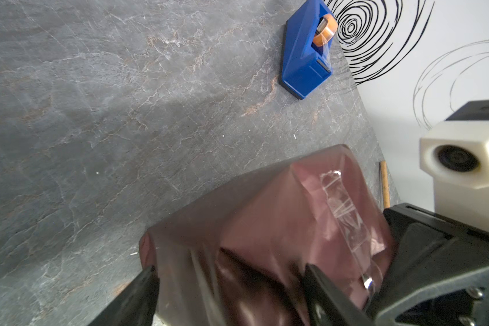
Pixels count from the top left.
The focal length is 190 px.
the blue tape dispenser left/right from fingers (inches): right: 4.7
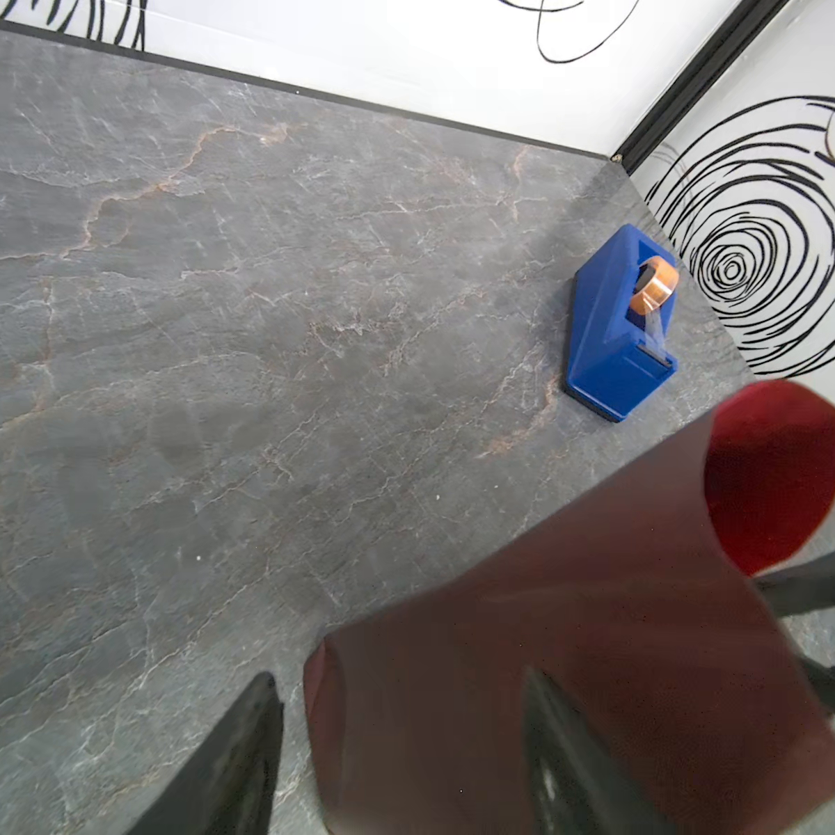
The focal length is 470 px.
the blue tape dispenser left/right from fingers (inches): right: 6.7
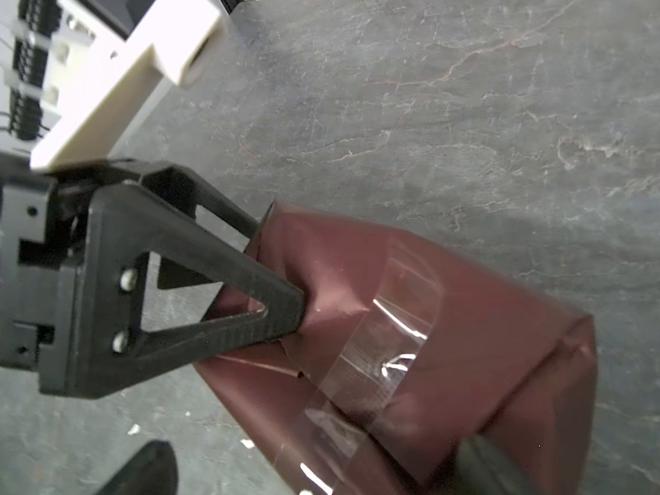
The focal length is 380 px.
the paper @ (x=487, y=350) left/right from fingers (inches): right: 1.9
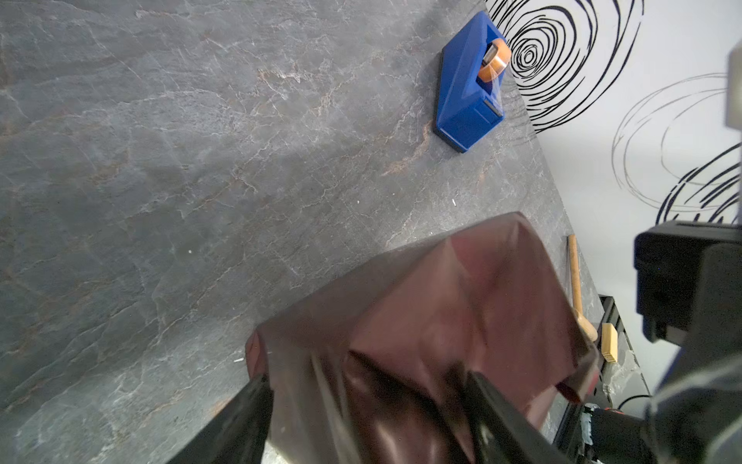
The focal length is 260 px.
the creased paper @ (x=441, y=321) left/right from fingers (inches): right: 1.1
